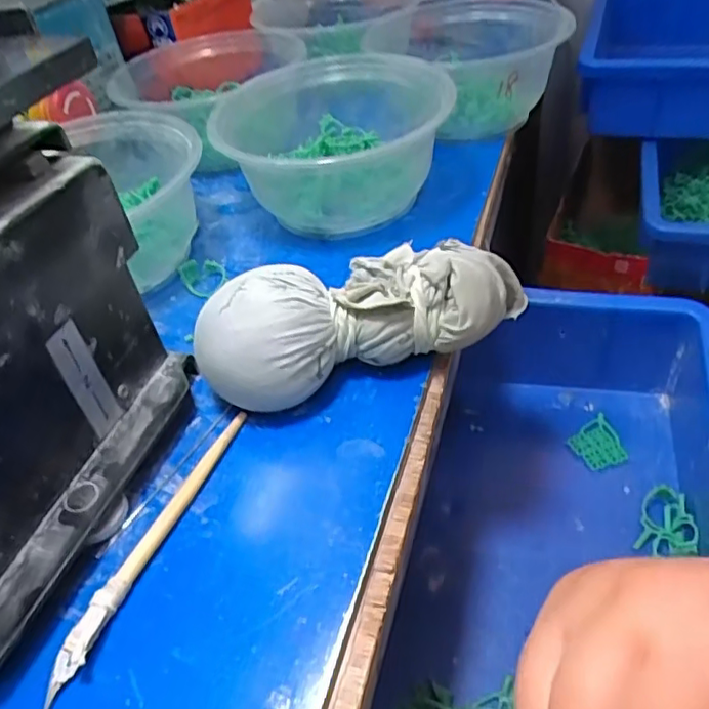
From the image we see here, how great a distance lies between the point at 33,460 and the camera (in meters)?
0.214

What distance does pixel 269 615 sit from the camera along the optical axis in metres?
0.201

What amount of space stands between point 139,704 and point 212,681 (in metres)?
0.023

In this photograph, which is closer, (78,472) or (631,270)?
(78,472)

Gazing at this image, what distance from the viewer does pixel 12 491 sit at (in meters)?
0.206

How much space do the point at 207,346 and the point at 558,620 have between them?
160 mm

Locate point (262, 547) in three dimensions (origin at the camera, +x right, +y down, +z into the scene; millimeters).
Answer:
(-33, 69, 220)

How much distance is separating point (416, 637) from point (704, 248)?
15.55 inches

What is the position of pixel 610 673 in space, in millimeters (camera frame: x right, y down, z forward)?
(53, 66, 127)

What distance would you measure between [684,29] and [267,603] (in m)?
0.802

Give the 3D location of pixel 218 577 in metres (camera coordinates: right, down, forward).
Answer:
(-0.047, 0.077, 0.213)

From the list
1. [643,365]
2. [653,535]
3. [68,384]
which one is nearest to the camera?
[68,384]

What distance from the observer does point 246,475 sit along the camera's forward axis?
0.795 ft

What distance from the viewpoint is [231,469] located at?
0.245m

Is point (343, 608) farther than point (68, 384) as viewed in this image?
No

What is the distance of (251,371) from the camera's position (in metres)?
0.240

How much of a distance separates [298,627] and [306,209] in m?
0.220

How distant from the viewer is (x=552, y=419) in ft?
1.326

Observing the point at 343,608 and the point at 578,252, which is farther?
the point at 578,252

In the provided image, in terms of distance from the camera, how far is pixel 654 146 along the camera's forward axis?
0.597m

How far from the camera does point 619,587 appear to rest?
14.4 cm

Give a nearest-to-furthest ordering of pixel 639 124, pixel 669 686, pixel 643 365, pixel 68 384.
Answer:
pixel 669 686 → pixel 68 384 → pixel 643 365 → pixel 639 124

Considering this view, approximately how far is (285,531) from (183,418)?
0.076 meters
